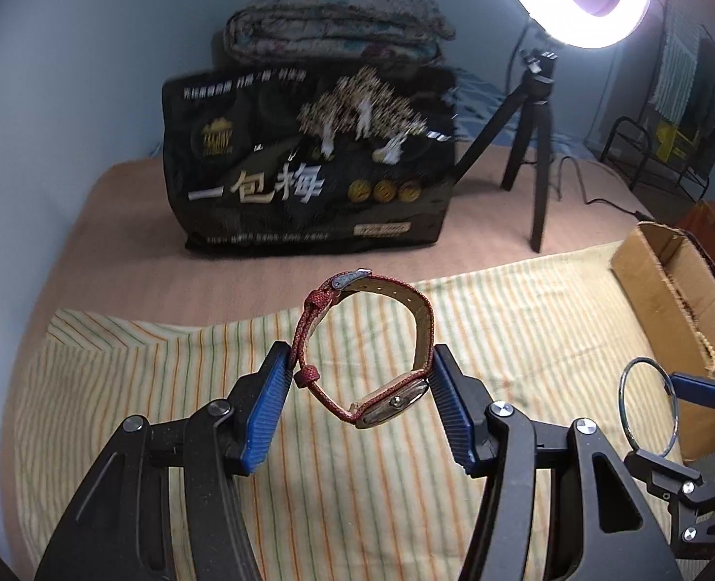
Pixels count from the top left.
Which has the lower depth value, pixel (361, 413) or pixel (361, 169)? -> Pixel (361, 413).
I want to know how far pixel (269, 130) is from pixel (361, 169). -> 3.0 in.
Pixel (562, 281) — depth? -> 9.5 in.
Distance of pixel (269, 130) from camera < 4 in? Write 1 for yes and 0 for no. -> 0
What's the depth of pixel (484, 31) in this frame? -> 38.5 in.
